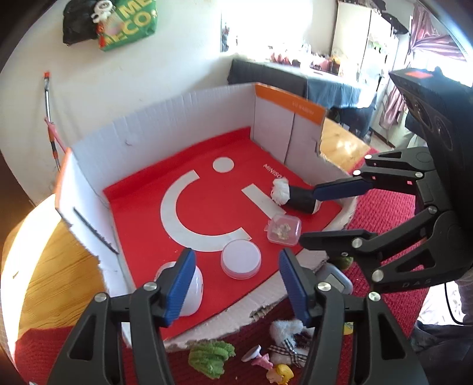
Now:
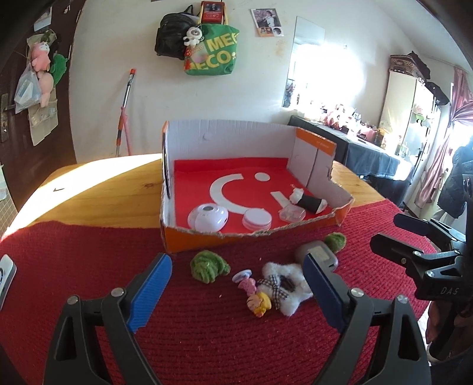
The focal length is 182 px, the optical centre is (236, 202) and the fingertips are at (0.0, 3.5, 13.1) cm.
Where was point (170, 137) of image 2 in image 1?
[82, 164]
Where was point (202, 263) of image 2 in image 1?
[203, 366]
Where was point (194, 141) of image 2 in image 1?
[117, 154]
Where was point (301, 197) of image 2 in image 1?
[288, 195]
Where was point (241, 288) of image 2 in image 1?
[255, 365]
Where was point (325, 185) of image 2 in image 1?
[314, 163]
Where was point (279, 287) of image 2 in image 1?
[296, 351]
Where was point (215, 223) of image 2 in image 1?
[193, 300]
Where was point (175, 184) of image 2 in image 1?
[116, 225]
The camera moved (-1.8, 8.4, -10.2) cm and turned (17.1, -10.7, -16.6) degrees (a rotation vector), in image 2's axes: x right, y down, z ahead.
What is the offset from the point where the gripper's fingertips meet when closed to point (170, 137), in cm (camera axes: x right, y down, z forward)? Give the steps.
In image 1: (82, 164)
Lens distortion: too large to triangulate
Depth ≈ 30.9 cm
Right of the camera ≈ -12.5 cm
Down from the camera ≈ -12.3 cm
Offset = (right, down, depth) − fingertips = (-12.5, -12.3, 30.9) − (0.0, 3.5, 13.1) = (-12.5, -15.8, 17.8) cm
Between the fingers? no
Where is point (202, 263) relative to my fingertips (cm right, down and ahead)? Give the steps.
In image 1: (203, 366)
Lens distortion: too large to triangulate
Depth ≈ 16.7 cm
Right of the camera ≈ -3.3 cm
Down from the camera ≈ 5.8 cm
Offset = (right, down, depth) − fingertips = (-3.3, 5.8, 16.7) − (0.0, 3.5, 13.1) = (-3.3, 2.3, 3.6) cm
Between the fingers? no
